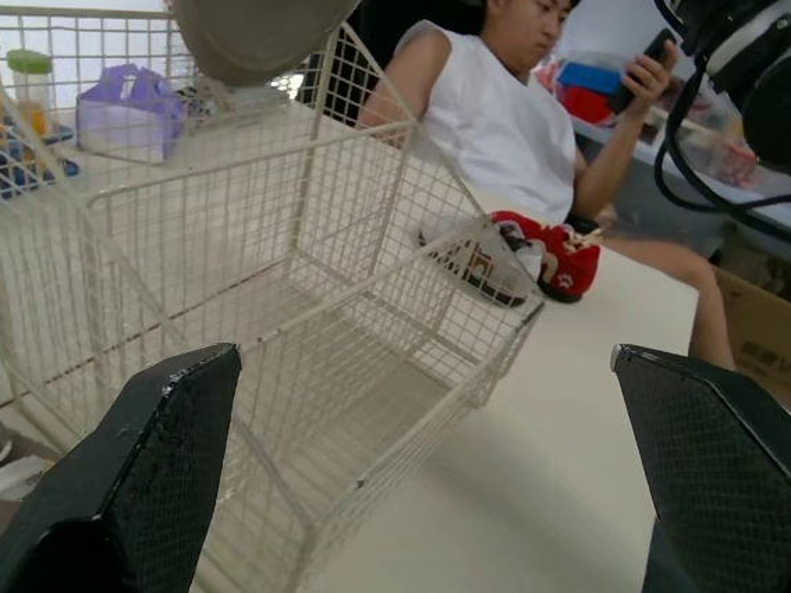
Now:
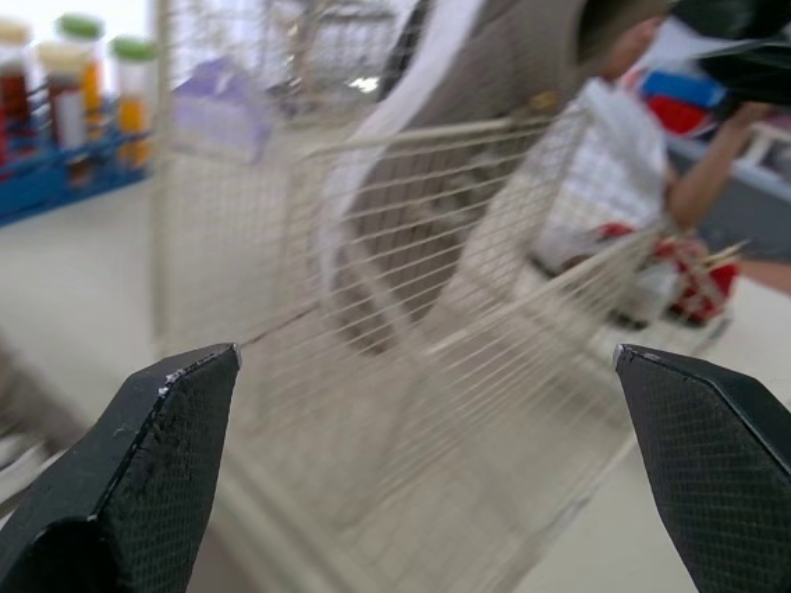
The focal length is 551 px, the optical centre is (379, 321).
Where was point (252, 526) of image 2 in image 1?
hidden
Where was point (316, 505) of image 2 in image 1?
hidden
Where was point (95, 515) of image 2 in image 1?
on the gripper
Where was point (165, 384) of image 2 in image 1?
on the gripper
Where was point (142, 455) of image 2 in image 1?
on the gripper
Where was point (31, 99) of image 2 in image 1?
out of view
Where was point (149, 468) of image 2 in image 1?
on the gripper
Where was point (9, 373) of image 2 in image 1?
out of view
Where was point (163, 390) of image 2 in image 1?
on the gripper
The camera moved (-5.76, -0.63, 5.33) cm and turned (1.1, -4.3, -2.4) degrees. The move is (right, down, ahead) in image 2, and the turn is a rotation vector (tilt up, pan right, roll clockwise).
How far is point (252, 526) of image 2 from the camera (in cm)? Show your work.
In image 1: hidden, so can't triangulate
Depth ≈ 26.8 cm
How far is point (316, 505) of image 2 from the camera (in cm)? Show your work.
In image 1: hidden, so can't triangulate
Depth ≈ 28.6 cm
